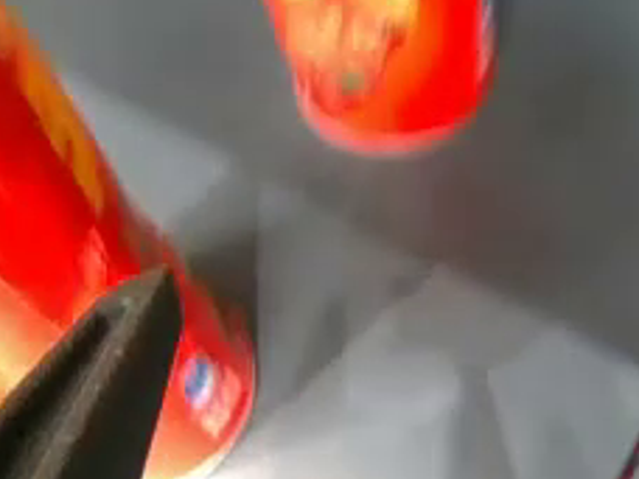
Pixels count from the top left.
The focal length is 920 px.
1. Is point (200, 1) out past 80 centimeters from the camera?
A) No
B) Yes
A
